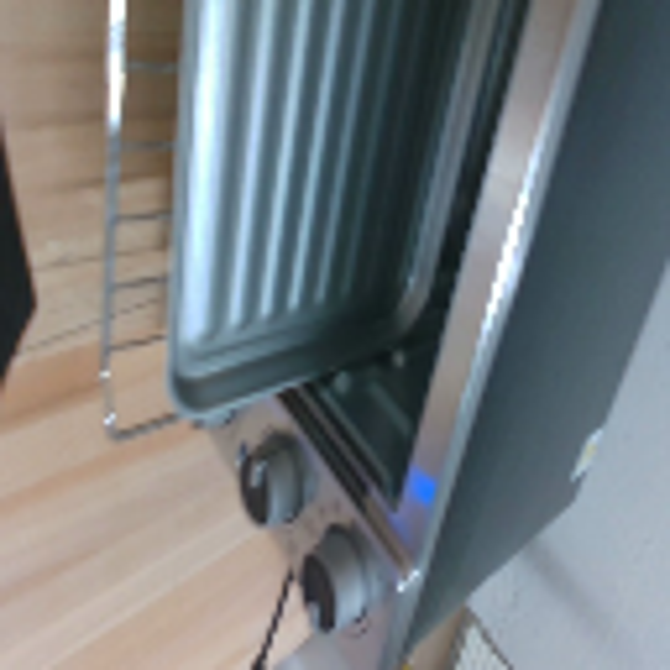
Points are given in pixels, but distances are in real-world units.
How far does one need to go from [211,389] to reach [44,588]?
223 mm

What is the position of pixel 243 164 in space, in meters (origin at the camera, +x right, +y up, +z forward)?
(-0.045, 0.061, 0.312)

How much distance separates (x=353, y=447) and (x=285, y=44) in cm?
16.1

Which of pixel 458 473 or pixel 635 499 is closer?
pixel 458 473

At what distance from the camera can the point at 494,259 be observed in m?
0.273

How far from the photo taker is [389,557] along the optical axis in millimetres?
335

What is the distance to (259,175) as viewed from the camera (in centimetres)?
32.1

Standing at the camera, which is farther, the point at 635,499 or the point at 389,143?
the point at 635,499

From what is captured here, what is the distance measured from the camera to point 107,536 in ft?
1.600

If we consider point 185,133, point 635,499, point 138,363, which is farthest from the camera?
point 635,499

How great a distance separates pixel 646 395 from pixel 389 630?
595mm

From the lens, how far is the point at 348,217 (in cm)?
38.0

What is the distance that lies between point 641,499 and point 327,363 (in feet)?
2.036

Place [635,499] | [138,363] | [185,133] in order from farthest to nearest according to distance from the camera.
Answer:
[635,499] > [138,363] > [185,133]

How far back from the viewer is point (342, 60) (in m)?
0.331

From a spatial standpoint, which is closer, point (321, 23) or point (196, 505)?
point (321, 23)

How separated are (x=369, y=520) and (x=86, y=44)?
23.4cm

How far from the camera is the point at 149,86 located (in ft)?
1.192

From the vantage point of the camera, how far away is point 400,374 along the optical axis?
405mm

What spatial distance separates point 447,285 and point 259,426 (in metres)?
0.153

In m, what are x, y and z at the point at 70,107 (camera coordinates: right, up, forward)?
(-0.138, 0.088, 0.338)

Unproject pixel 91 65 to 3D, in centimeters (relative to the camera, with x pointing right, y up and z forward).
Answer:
(-12.6, 10.4, 33.8)

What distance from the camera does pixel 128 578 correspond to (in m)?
0.525
